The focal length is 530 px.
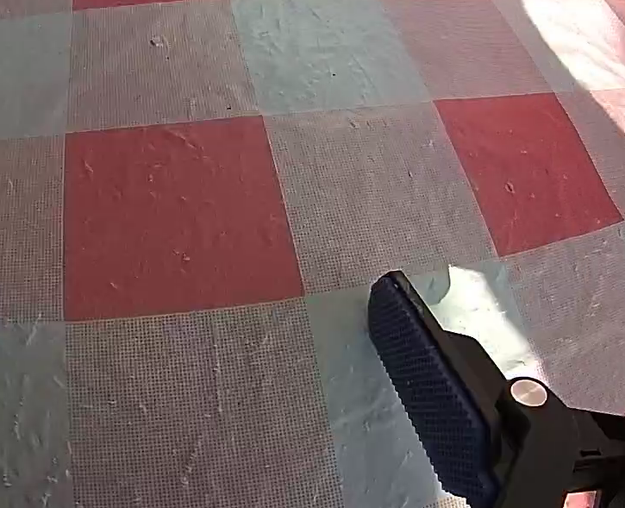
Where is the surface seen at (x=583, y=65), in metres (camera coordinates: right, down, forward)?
(0.118, -0.070, 0.193)

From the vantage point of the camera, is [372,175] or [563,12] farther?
[563,12]

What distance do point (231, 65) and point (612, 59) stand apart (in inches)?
6.73

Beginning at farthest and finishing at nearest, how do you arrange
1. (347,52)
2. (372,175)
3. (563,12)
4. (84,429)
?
(563,12) > (347,52) > (372,175) > (84,429)

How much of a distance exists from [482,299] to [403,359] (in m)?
0.04

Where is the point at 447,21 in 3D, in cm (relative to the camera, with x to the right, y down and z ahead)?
(5.6, -8.5, 18.7)

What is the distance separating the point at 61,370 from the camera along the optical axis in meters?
0.11

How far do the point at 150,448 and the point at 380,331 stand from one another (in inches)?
2.19

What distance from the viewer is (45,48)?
0.15 m

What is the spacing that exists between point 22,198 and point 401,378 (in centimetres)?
10.2

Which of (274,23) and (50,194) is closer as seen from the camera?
(50,194)

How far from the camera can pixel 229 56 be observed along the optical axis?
6.22 inches

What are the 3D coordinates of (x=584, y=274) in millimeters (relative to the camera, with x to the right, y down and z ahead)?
(83, 10, 147)

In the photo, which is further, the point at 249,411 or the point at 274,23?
the point at 274,23

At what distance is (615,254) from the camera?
0.502 feet

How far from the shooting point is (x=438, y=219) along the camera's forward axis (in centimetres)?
14.5

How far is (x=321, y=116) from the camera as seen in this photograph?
0.15 meters

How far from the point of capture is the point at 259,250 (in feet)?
0.43

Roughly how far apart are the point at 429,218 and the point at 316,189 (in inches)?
1.29

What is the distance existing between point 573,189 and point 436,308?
70 millimetres

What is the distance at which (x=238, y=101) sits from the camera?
0.15m

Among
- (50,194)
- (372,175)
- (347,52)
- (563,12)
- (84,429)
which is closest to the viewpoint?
(84,429)

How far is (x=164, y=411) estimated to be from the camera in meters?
0.11
